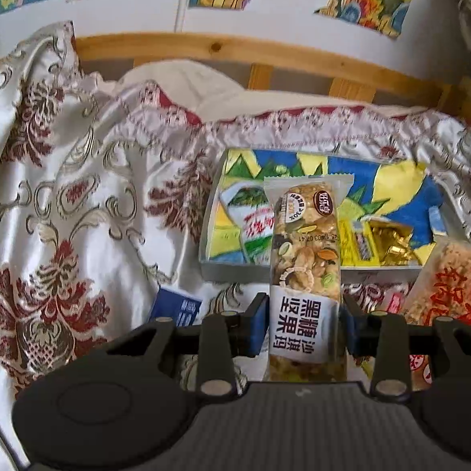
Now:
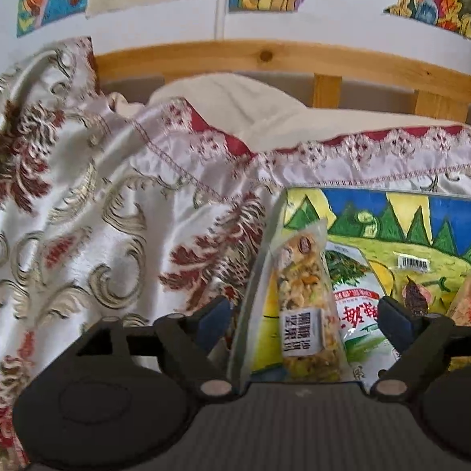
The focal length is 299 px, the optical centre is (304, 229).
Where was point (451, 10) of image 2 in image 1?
[373, 11]
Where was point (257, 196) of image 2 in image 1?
[206, 154]
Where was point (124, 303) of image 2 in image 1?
[128, 221]
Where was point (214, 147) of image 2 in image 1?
[177, 118]
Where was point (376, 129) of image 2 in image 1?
[294, 107]
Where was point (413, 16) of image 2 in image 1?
[338, 16]
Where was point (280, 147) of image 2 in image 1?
[222, 119]
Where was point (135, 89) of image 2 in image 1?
[110, 69]
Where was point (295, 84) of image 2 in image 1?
[237, 70]
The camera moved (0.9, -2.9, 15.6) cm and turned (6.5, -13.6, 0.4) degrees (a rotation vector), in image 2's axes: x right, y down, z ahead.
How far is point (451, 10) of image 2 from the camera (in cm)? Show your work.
In image 1: (373, 11)
Lens distortion: too large to triangulate
Depth by eye: about 42.9 cm
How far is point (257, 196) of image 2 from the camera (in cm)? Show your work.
In image 1: (206, 154)
Lens distortion: too large to triangulate
Depth by eye: about 34.9 cm
